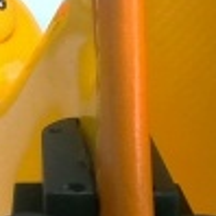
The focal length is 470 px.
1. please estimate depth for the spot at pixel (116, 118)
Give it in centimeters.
I'd estimate 8.6 cm.
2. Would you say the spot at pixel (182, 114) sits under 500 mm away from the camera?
Yes
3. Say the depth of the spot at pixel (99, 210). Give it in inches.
The depth is 3.4 in.
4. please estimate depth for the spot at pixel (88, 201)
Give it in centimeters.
Its depth is about 8.5 cm.
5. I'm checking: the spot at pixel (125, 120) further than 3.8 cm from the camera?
Yes
